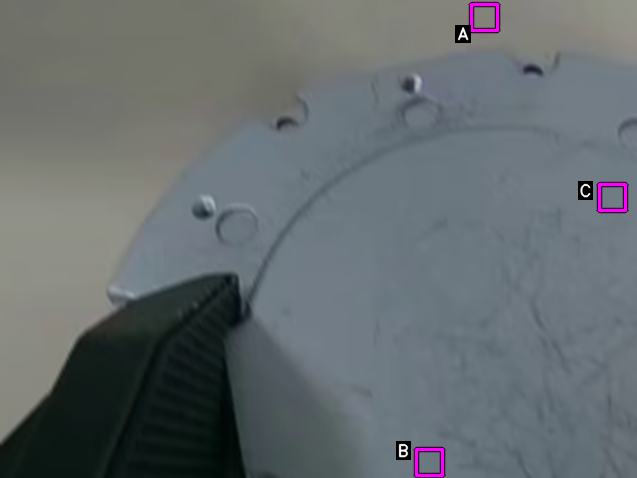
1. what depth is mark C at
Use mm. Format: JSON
{"answer_mm": 97}
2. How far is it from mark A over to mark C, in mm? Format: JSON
{"answer_mm": 74}
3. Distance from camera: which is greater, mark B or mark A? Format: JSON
{"answer": "mark A"}
